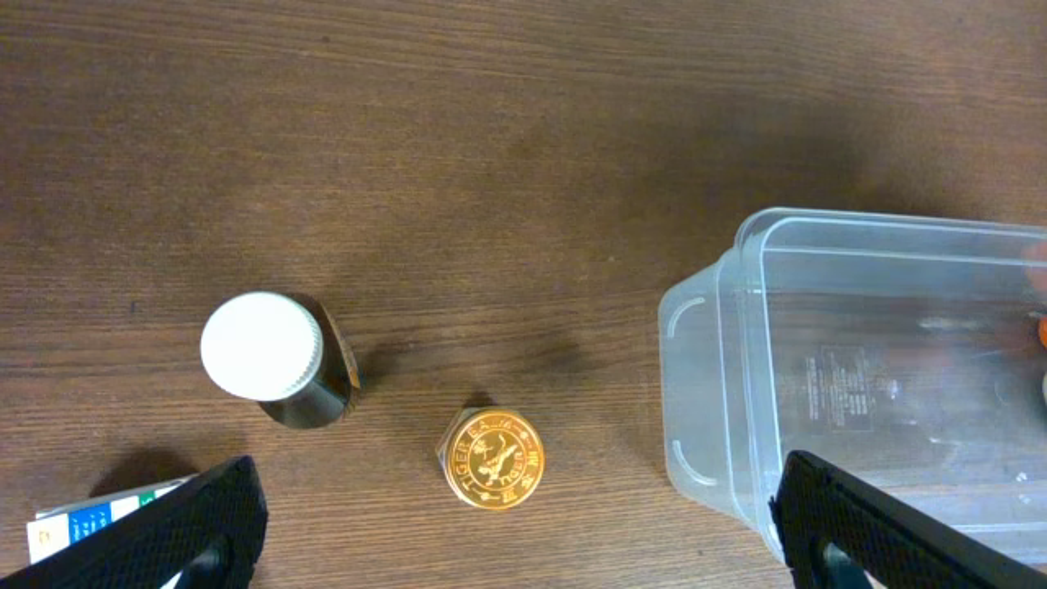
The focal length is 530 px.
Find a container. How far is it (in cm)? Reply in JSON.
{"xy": [853, 350], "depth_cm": 31.5}
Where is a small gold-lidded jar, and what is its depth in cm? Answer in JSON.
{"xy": [488, 450], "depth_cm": 21.0}
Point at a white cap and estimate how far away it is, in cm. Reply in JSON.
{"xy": [259, 341], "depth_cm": 14.6}
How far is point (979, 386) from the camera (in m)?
0.329
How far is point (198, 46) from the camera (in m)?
0.274
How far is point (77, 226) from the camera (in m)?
0.244
